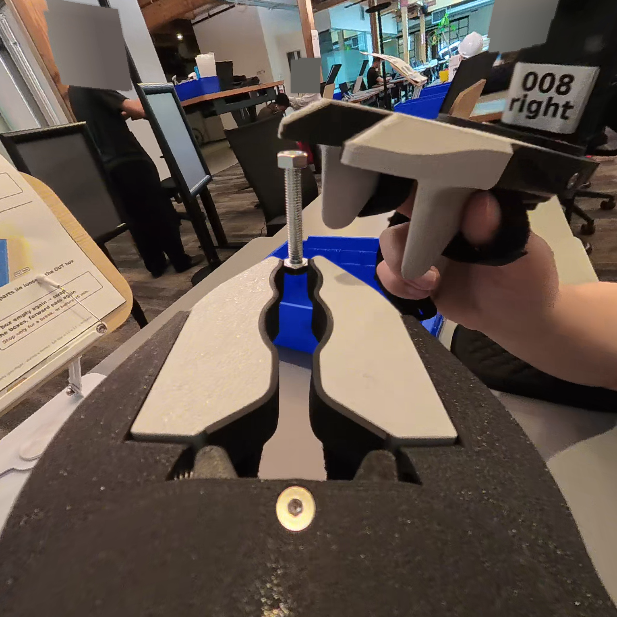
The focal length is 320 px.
What's the distance from my viewpoint to the spot at pixel (x=167, y=303)? I need it in centimeters.

227 cm.

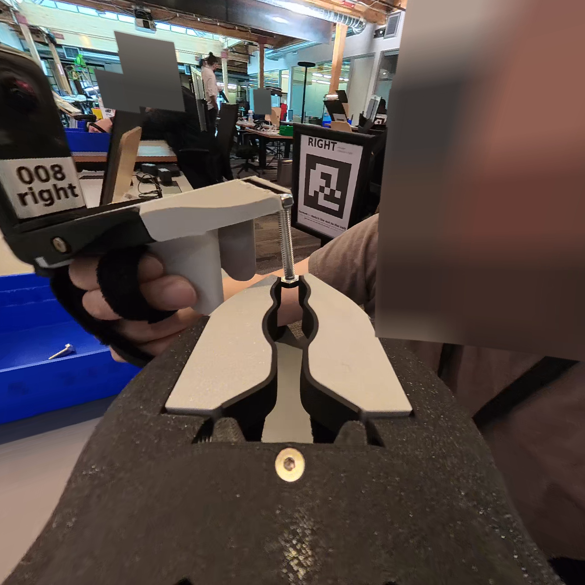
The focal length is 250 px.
What's the distance from my viewpoint to the spot at pixel (x=122, y=333)? I need it in centimeters.

15 cm.

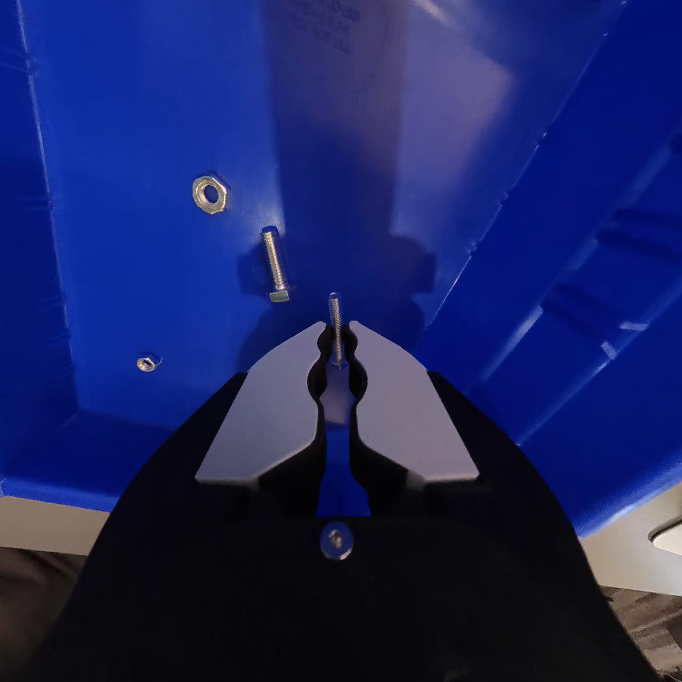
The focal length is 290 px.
What's the distance from my viewpoint to the spot at pixel (x=543, y=437)? I need it in centimeters.

9 cm.

